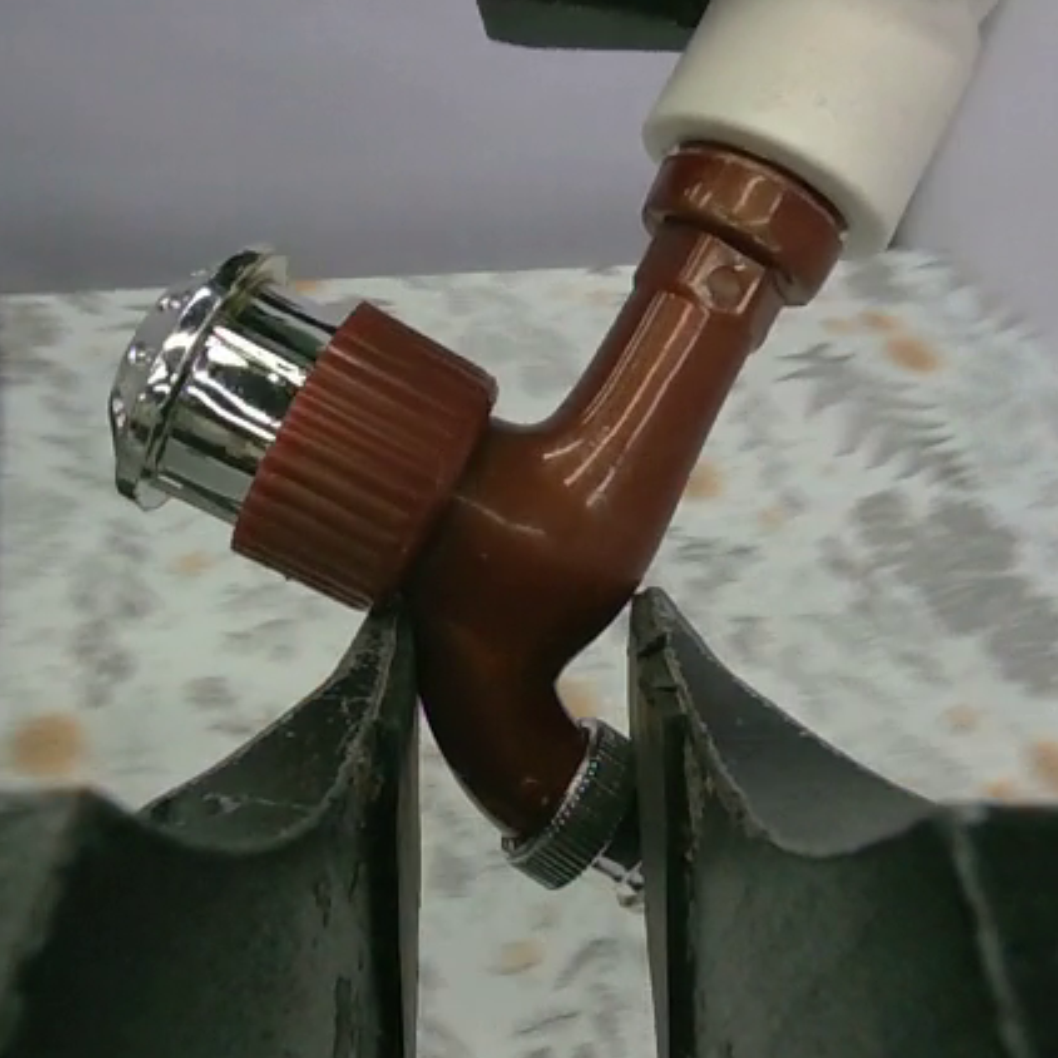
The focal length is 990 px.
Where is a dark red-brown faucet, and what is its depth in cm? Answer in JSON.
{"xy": [359, 465], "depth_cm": 12.1}
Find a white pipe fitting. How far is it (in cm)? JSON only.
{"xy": [833, 56], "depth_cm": 13.2}
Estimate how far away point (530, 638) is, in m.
0.130
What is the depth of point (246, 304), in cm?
12.4
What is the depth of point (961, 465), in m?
0.638
